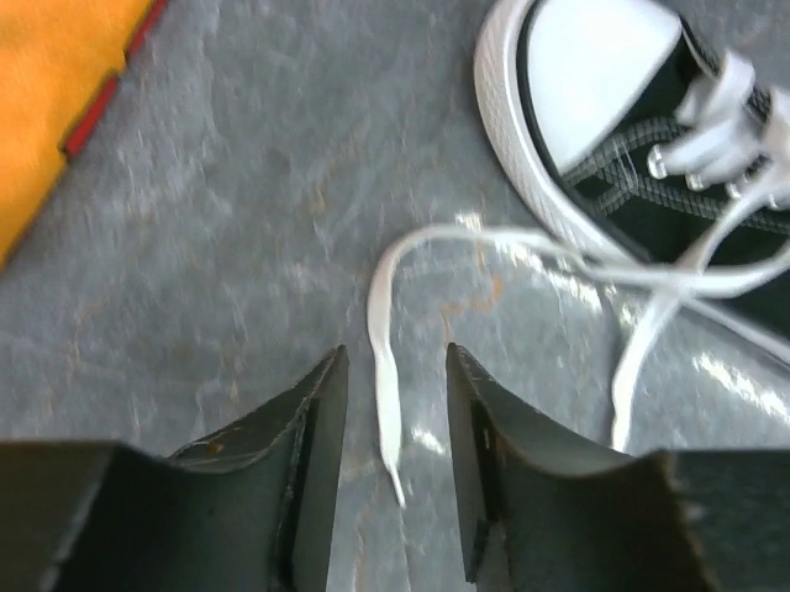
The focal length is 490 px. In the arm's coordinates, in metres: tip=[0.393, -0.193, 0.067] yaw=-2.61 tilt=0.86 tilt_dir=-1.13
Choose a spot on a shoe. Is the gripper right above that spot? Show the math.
Shoe: at (643, 147)
Going straight down, the gripper lands at: (385, 339)
Error right in the image ≈ 0.090 m
Error up in the image ≈ 0.071 m
Image right, in the arm's axes = (cos(yaw), sin(yaw)) = (cos(-2.61), sin(-2.61)) = (-0.862, -0.507)
Image up, in the arm's axes = (-sin(yaw), cos(yaw)) = (0.507, -0.862)
Move = error right × image right + error up × image up = 0.090 × (-0.862, -0.507) + 0.071 × (0.507, -0.862) = (-0.042, -0.107) m
Goal = tip + move = (0.393, -0.193) + (-0.042, -0.107) = (0.351, -0.300) m
Length of the move = √((-0.042)² + (-0.107)²) = 0.115 m
Lined up (within 0.02 m)? 0.115 ≥ 0.02, so no
